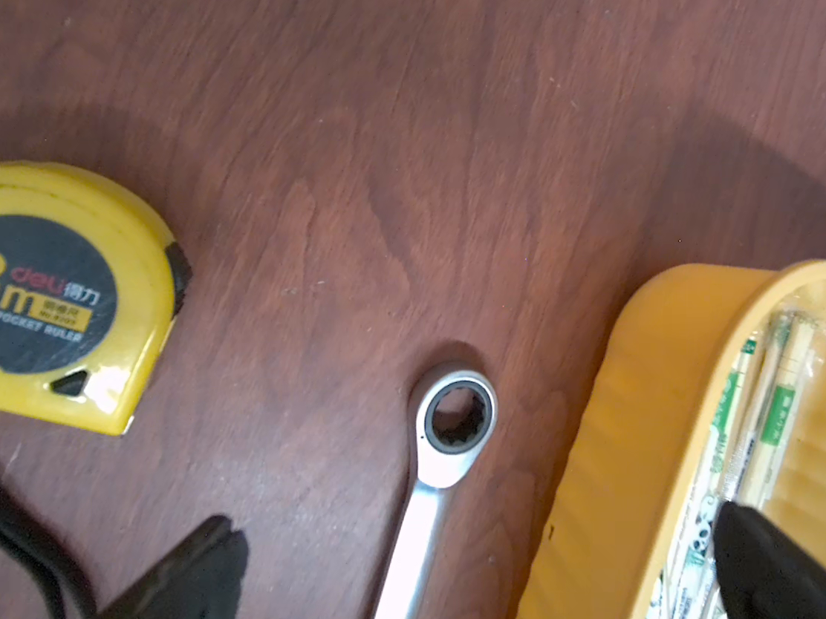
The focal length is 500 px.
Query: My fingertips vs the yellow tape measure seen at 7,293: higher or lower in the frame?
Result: The fingertips are lower in the frame.
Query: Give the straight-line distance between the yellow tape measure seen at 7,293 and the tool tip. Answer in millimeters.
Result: That's about 115 millimetres.
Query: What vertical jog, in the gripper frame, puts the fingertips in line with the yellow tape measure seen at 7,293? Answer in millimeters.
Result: Move the gripper 27 millimetres up.
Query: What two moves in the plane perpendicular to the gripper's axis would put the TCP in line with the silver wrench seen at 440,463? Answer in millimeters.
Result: Go 17 millimetres left and 60 millimetres down.
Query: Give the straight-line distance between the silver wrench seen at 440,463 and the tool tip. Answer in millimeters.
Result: That's about 88 millimetres.
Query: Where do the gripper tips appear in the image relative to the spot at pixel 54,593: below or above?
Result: The gripper tips appear above the spot at pixel 54,593 in the image.
